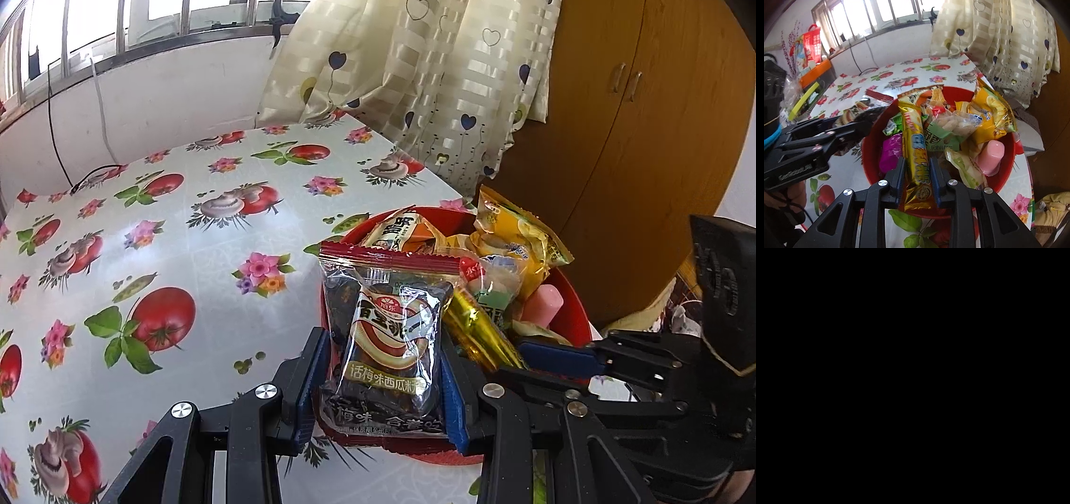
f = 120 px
So how far away from us is the yellow pack at (991,118) in this picture in centimetres? No need to be exact.
The depth is 13 cm.
Which is at a greater distance from the camera, the long yellow snack bar at (915,133) or the magenta pack at (890,152)?
I'd go with the magenta pack.
What depth does the camera see the pink jelly cup at (991,154) at in centimetres? No need to be exact.
About 12 cm.
How far off is the red bowl at (1010,147) from whoever took this picture in centimetres? No need to be exact.
Around 12 cm.
What's the z-distance of the surface at (998,166) from the camera in centimetres? No need to be exact.
I'd estimate 13 cm.
The surface at (971,200): more than 10 cm from the lens or not?
No.
what depth is the surface at (873,114) at
I need it in centimetres. No need to be exact.
Approximately 12 cm.
